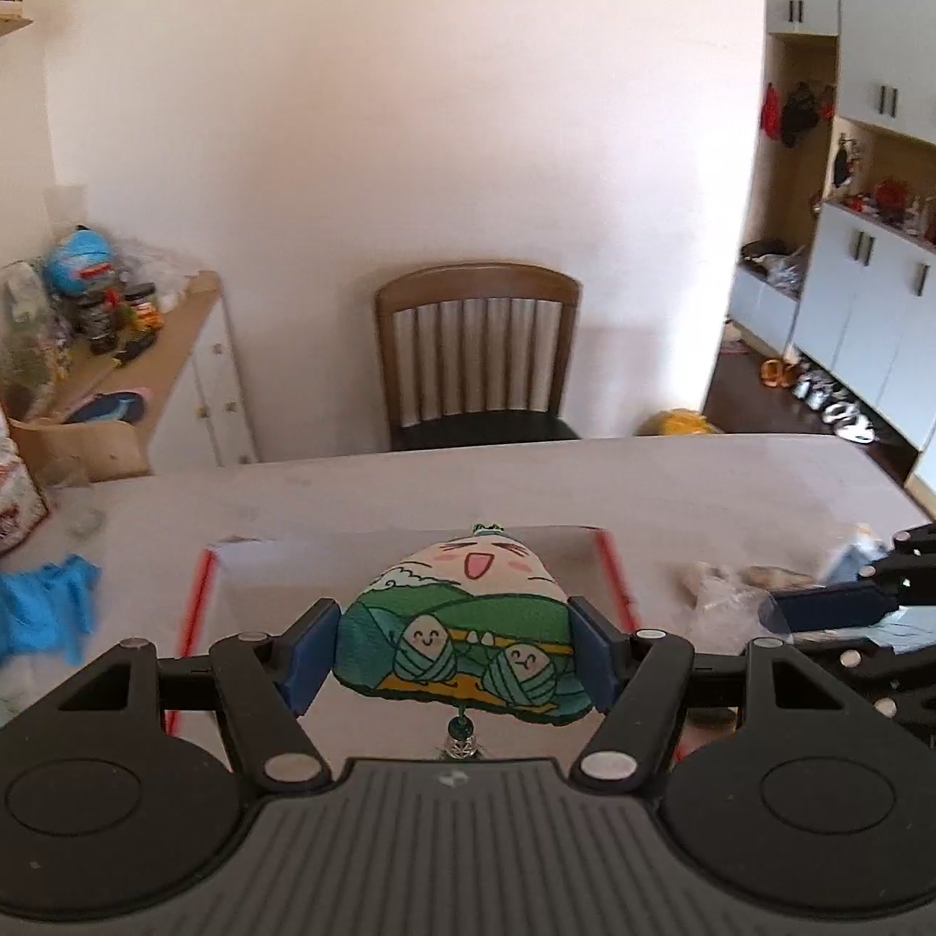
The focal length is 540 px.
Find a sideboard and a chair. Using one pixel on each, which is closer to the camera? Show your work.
Sideboard: pixel (199, 361), depth ~ 86.4 cm
Chair: pixel (477, 346), depth ~ 120.3 cm
Depths: 86.4 < 120.3
Closer: sideboard
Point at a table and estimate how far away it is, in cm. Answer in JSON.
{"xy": [385, 489], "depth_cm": 57.3}
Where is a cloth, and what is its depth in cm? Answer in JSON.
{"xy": [35, 611], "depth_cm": 37.9}
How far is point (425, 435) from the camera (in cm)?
121.5
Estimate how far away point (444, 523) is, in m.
0.53
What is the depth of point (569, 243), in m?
1.14
